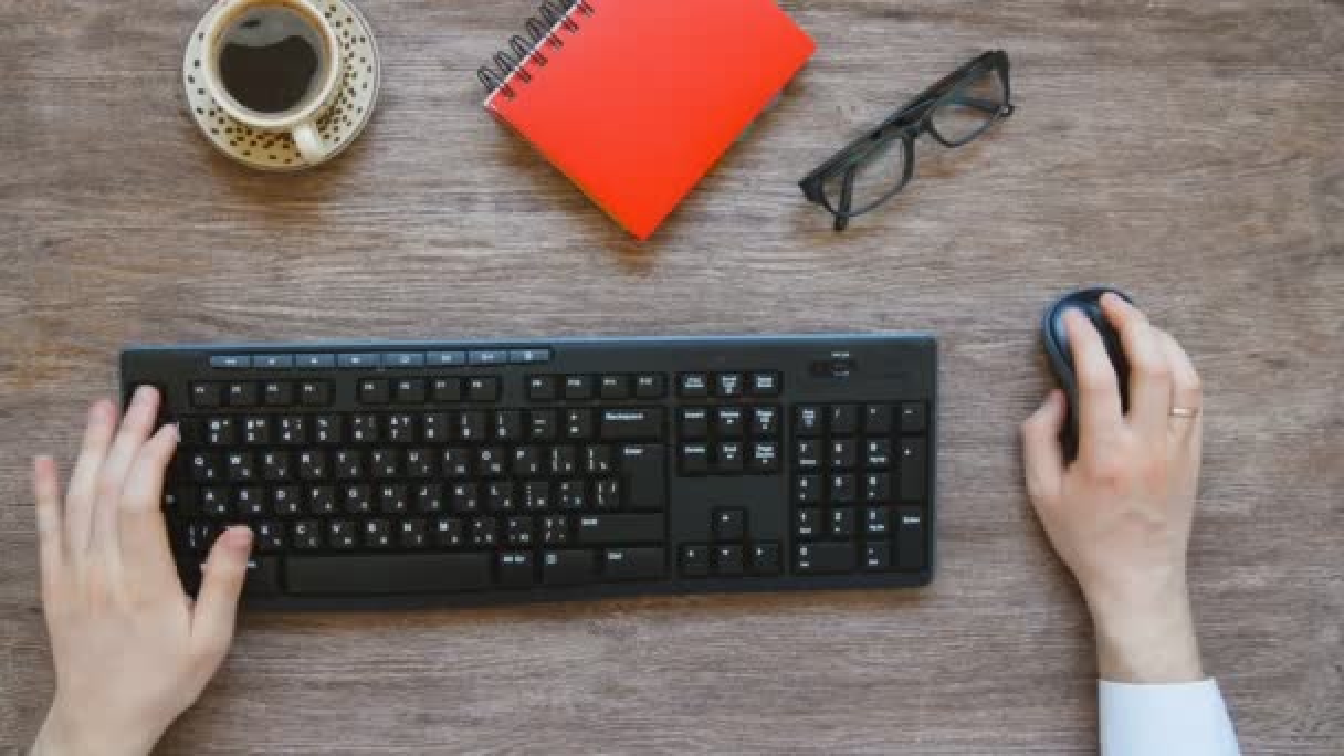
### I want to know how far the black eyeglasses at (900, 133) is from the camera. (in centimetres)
Maybe 106.2 centimetres.

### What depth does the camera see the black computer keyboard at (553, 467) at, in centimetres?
About 105.1 centimetres from the camera.

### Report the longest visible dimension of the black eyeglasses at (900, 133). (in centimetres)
Best guess, 12.9 centimetres.

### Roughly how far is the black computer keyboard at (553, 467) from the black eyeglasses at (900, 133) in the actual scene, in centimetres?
It's about 26.2 centimetres.

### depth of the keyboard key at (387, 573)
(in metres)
It's roughly 1.052 metres from the lens.

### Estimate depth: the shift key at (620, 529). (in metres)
Maybe 1.057 metres.

